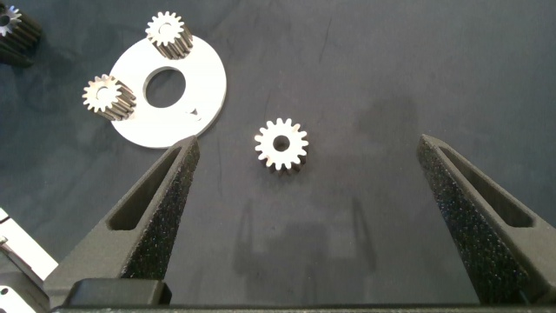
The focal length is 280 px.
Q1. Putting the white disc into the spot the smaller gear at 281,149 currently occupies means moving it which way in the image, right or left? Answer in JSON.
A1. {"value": "right"}

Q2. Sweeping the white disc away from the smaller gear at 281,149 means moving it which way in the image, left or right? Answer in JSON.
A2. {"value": "left"}

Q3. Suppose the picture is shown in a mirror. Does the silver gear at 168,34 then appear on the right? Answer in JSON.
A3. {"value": "yes"}

